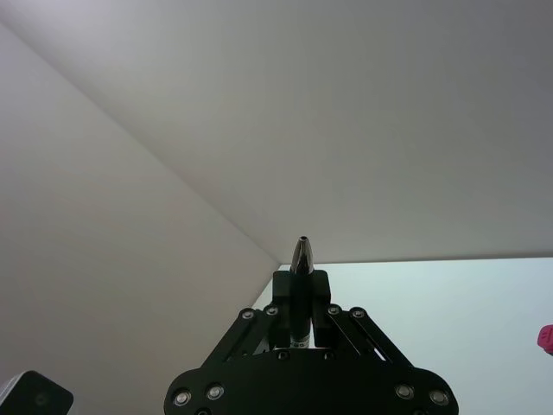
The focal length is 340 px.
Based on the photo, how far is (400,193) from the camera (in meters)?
0.43

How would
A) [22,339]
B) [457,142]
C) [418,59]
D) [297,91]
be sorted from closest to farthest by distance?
[418,59] < [457,142] < [297,91] < [22,339]

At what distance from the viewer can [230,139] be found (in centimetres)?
58.9

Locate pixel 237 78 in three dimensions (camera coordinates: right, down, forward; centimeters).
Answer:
(-5.4, -16.9, 44.4)

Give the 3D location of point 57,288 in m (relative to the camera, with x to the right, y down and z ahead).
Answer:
(-0.492, 0.180, 0.749)

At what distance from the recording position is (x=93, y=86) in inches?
30.33

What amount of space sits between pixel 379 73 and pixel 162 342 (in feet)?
2.57

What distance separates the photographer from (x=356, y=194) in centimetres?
49.8

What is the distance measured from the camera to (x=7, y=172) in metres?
0.74

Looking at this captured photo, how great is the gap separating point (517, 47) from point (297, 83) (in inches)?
8.36

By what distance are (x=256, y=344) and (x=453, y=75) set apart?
0.27 m

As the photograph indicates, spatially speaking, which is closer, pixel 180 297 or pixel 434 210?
pixel 434 210

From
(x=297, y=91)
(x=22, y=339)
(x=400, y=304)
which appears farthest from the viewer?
(x=22, y=339)

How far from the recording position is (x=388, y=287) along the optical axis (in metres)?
0.55

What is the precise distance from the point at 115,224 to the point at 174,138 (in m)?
0.27

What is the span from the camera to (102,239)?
2.641 feet

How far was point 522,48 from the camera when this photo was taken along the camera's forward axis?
23.6 cm

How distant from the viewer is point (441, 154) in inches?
13.74

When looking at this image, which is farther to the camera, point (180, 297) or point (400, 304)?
point (180, 297)

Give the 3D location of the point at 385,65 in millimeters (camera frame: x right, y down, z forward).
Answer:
(98, -129, 307)

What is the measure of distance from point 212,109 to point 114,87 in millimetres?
307

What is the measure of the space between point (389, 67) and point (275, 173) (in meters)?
0.31

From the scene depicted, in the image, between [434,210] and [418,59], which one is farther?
[434,210]
